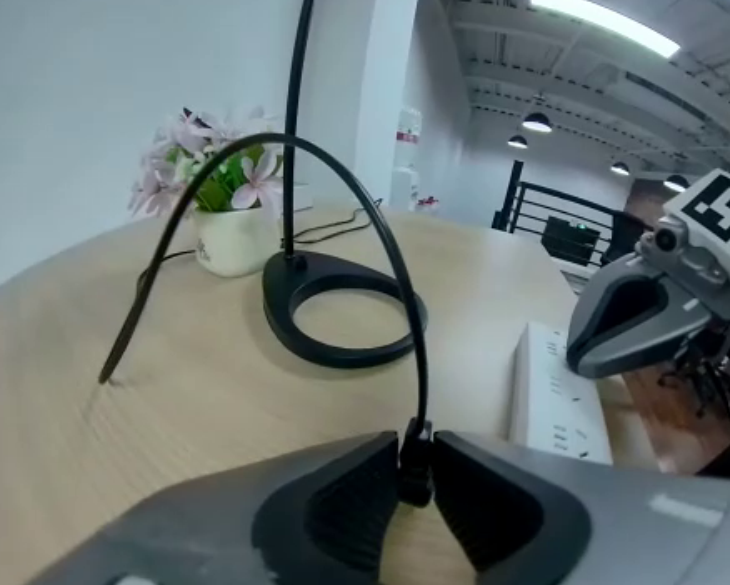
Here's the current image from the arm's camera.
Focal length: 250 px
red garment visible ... False
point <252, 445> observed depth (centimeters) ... 12.4
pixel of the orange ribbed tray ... Not found
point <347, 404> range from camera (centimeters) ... 15.4
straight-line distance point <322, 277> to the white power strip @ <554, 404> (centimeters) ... 23.7
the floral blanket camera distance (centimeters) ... Not found
